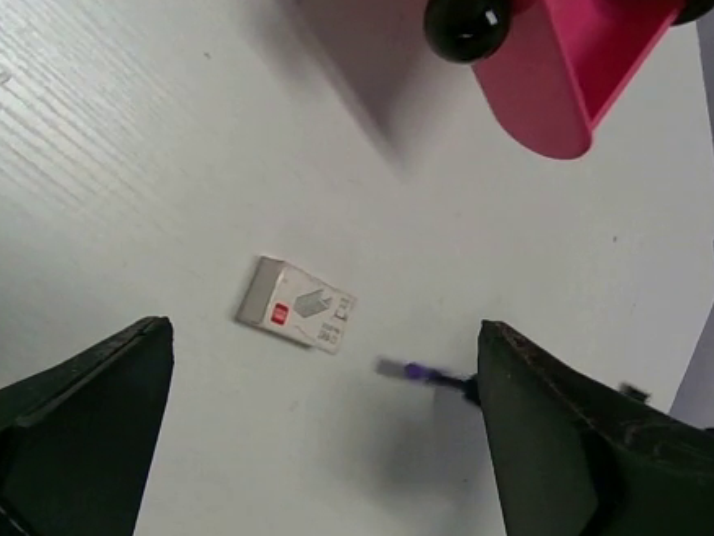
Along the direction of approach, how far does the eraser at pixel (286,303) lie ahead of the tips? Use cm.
8.2 cm
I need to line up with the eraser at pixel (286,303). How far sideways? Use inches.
Left 0.8 in
